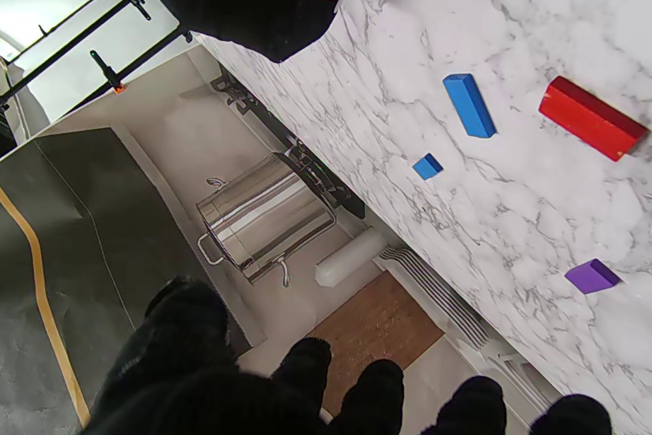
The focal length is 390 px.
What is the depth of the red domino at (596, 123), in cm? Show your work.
True size ~ 4.3 cm
Opposite edges: (545, 92), (633, 146)
Size in pixels = sqrt((633 - 545)**2 + (146 - 92)**2) = 103 px
Depth = focal length * true size / size in pixels = 390 * 4.3 / 103 = 16.3 cm
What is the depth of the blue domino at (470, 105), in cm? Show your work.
True size ~ 4.5 cm
Opposite edges: (455, 74), (486, 137)
Size in pixels = sqrt((486 - 455)**2 + (137 - 74)**2) = 70 px
Depth = focal length * true size / size in pixels = 390 * 4.5 / 70 = 25.1 cm
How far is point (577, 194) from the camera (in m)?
0.223
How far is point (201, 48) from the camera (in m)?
1.091
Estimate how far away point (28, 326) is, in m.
0.784
